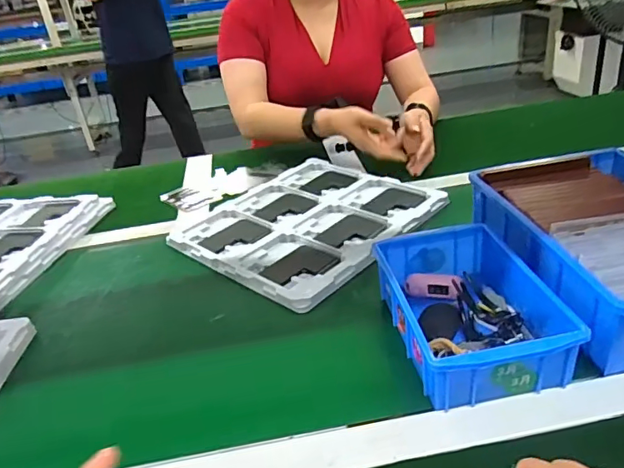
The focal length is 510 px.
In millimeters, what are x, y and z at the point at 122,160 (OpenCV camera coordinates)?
(-984, -383, 2639)

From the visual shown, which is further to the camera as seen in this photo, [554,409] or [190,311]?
[190,311]

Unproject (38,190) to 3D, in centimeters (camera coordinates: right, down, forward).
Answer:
(-50.2, -8.0, 93.3)

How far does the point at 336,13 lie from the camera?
1.009 metres

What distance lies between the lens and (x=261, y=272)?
620mm

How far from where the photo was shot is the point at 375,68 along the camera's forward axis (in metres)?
1.047

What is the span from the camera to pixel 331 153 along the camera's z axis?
970mm

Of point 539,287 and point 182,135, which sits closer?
point 539,287

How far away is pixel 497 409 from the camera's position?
431mm

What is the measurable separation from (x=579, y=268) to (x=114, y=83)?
2.330 metres

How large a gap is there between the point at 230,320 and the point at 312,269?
118 mm

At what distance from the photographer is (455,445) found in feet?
1.344

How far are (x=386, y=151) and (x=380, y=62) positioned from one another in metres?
0.308

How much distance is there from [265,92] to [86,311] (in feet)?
1.897

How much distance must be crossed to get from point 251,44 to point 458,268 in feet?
2.170

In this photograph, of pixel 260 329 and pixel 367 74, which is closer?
pixel 260 329

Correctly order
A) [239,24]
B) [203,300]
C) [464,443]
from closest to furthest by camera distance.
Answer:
1. [464,443]
2. [203,300]
3. [239,24]

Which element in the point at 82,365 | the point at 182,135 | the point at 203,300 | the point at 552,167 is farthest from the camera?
the point at 182,135

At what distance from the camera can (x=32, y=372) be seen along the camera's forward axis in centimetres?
52.3

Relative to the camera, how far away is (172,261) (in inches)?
26.47

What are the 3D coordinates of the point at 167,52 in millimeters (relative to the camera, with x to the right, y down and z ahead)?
(-676, -845, 2366)

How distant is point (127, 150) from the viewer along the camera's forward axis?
8.495 feet

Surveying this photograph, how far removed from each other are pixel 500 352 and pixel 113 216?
0.639m
